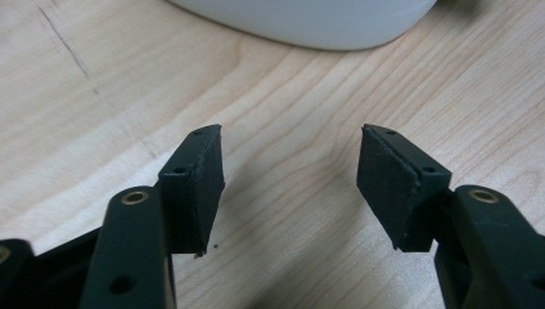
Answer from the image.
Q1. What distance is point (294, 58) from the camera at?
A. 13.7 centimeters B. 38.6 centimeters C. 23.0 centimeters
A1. A

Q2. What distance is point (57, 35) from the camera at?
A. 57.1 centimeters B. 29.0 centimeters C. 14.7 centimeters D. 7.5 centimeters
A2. C

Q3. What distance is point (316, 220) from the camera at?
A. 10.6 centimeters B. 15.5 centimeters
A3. A

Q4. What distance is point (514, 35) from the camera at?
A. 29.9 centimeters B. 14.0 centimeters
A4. B

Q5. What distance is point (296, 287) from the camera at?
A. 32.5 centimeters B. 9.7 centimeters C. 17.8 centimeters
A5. B

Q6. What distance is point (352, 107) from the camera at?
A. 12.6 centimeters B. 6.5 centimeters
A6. A

